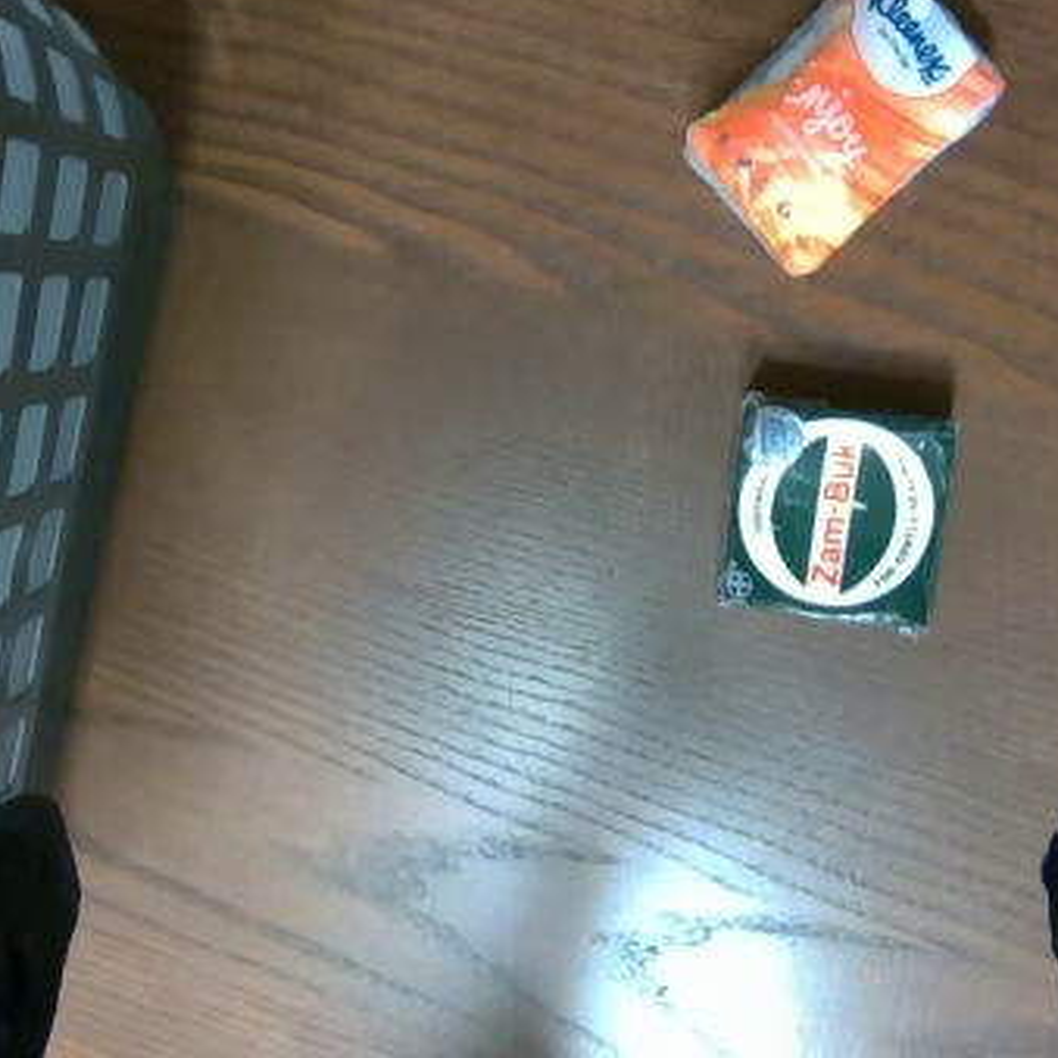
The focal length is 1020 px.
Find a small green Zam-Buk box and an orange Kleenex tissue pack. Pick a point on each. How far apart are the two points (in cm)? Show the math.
Small green Zam-Buk box: pixel (844, 475), depth ≈ 29.4 cm
Orange Kleenex tissue pack: pixel (878, 85), depth ≈ 27.0 cm
Gap across the image ≈ 10.4 cm
Depth gap = 29.4 − 27.0 = 2.4 cm
Distance = √(gap across the image² + depth gap²) = √(10.4² + 2.4²) = 10.7 cm
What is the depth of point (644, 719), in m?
0.341
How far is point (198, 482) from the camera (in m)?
0.357
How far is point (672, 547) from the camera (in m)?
0.331
